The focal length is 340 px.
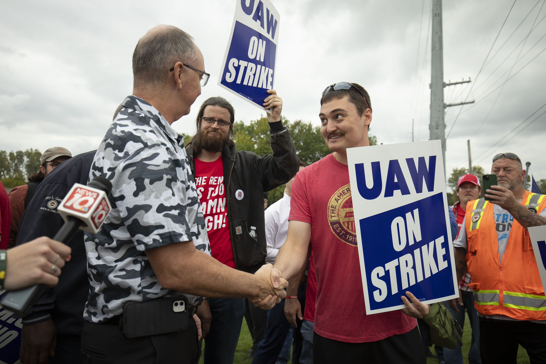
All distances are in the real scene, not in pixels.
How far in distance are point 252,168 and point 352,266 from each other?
1546 millimetres

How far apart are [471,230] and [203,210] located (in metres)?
2.82

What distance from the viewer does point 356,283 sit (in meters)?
2.14

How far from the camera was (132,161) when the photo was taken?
1.43m

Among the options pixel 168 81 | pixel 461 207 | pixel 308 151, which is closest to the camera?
pixel 168 81

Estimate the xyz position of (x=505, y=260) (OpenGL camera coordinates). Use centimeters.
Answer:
(223, -76, -331)

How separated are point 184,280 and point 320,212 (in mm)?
1096

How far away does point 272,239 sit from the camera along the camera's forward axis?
15.2 ft

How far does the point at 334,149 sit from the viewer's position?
7.69ft

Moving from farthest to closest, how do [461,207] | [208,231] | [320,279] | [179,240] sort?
1. [461,207]
2. [208,231]
3. [320,279]
4. [179,240]

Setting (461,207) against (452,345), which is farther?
(461,207)

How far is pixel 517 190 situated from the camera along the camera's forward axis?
142 inches

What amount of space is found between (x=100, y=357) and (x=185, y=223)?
2.30ft

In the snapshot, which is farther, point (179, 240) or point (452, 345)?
point (452, 345)

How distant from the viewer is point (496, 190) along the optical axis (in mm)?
3152

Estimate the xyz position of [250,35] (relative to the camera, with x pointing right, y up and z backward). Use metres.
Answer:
(-0.18, 1.21, -2.85)

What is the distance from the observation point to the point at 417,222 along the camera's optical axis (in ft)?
6.85

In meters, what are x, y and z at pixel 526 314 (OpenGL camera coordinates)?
(2.25, -1.18, -3.07)

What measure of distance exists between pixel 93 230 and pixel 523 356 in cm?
646

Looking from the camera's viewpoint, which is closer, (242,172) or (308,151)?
(242,172)

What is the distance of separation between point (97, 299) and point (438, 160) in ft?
6.80

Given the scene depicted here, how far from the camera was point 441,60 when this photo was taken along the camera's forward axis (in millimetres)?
13523

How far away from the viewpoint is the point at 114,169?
1447mm
